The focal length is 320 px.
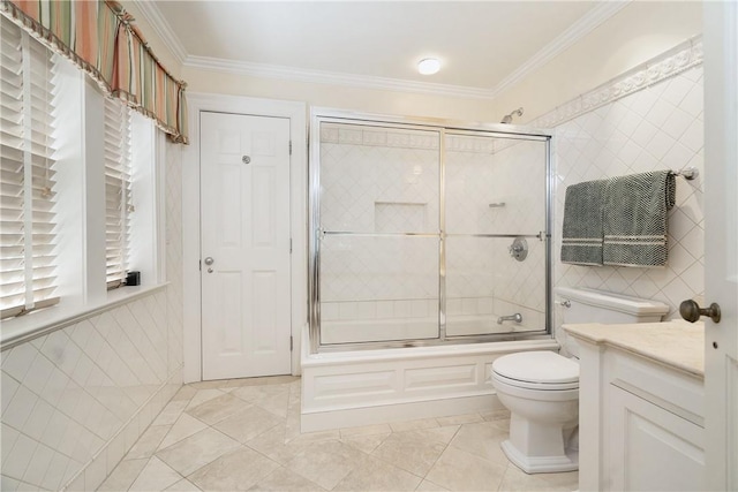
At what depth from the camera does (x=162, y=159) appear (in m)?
2.05

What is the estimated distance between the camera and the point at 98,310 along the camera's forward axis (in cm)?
138

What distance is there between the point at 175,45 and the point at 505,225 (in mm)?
2704

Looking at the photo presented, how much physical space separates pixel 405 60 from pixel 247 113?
1.27 metres

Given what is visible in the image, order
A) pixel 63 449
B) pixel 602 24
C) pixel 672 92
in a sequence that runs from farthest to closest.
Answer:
1. pixel 602 24
2. pixel 672 92
3. pixel 63 449

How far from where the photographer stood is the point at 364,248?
2354 millimetres

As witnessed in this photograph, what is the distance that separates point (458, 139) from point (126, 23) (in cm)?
196

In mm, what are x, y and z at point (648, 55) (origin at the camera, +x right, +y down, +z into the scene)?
(1417, -964, 1610)

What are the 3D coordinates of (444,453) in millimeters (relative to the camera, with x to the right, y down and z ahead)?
(382, 1051, 1608)

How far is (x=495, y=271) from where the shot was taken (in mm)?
2574

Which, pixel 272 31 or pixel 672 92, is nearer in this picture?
pixel 672 92

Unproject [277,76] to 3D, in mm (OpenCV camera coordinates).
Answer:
(-728, -1345, 2521)

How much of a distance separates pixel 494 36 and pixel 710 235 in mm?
1988

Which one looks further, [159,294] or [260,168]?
[260,168]

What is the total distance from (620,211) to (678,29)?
86cm

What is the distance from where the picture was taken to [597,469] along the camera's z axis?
1070 millimetres

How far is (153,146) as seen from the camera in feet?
6.37

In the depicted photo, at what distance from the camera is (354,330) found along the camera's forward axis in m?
2.13

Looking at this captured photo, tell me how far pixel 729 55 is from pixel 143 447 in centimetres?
257

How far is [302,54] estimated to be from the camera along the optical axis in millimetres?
2334

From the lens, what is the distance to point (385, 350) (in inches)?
77.4

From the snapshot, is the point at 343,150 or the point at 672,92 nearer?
the point at 672,92

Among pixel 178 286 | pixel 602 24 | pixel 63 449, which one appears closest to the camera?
pixel 63 449
